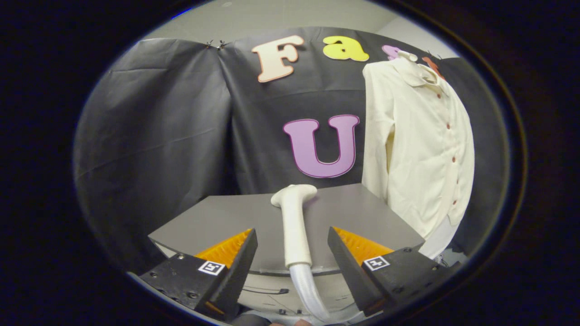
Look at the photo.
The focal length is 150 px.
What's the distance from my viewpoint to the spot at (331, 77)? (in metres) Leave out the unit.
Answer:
0.514
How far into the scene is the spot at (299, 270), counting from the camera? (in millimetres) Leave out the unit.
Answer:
115
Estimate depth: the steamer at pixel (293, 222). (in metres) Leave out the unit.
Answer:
0.193
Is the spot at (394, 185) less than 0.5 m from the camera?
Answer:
yep
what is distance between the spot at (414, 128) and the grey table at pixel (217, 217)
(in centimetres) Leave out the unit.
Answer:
49.7
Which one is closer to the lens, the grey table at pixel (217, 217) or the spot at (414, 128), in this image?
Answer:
spot at (414, 128)
